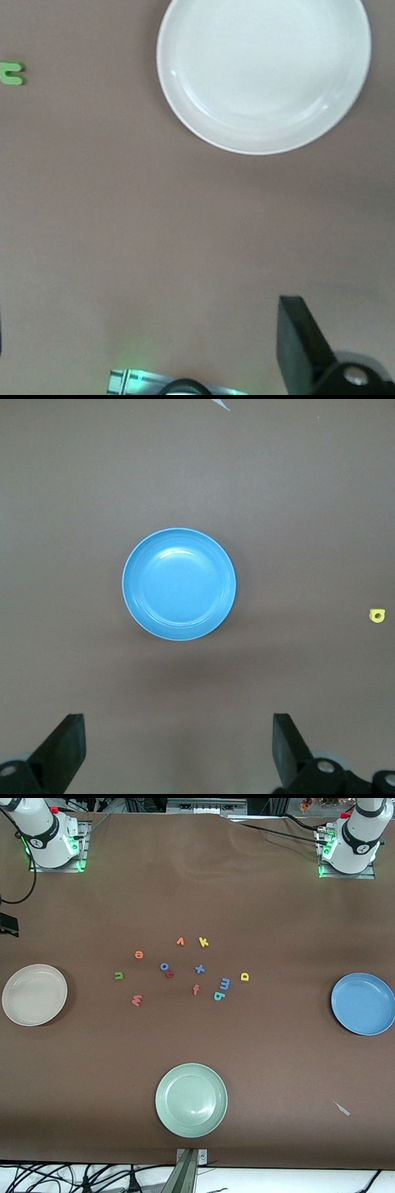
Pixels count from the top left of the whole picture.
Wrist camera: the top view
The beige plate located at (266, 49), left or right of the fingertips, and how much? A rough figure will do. right 0.10 m
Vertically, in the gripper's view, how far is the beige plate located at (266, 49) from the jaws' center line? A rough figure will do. up 0.11 m
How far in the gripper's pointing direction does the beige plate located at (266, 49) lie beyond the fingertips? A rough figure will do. ~0.31 m
